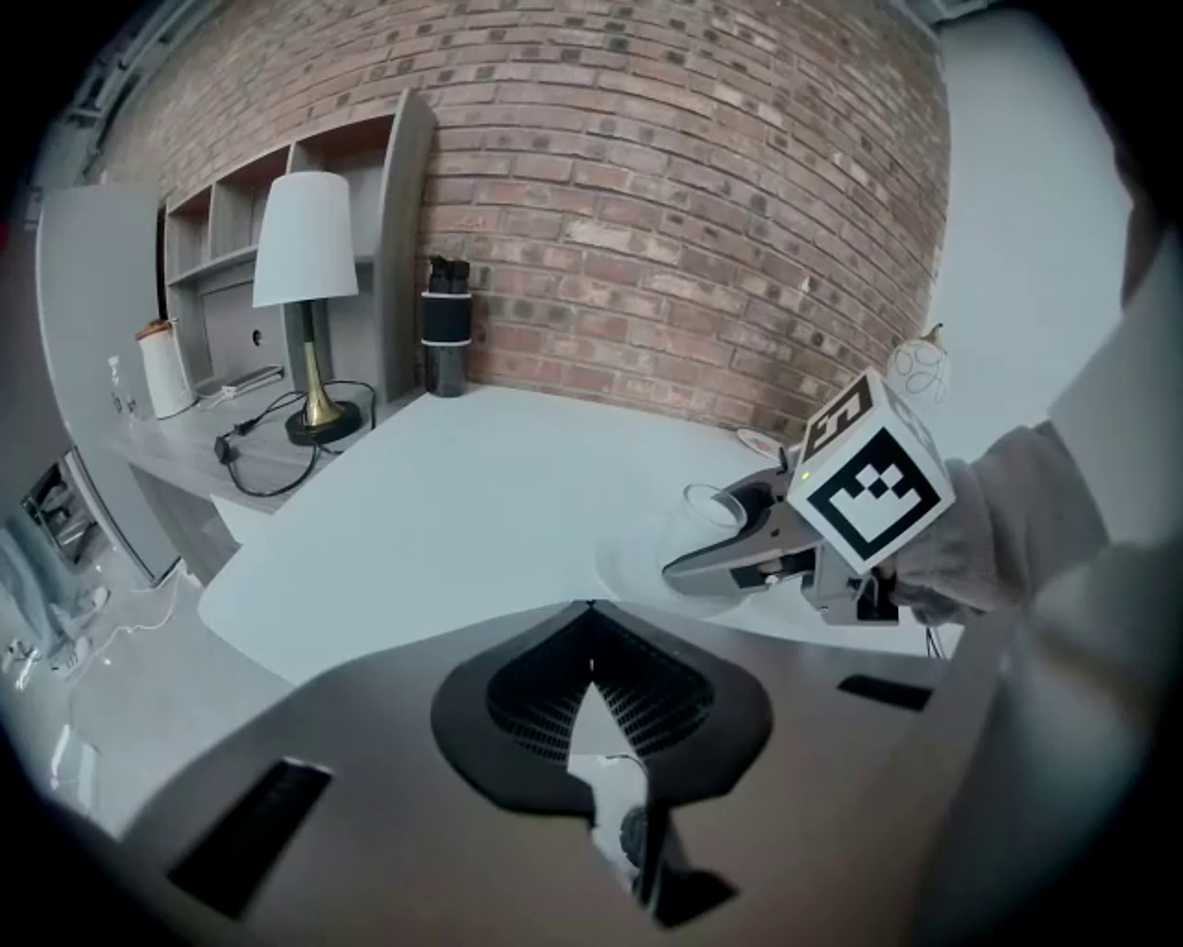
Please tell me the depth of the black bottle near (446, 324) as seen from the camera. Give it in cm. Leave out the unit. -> 41.7
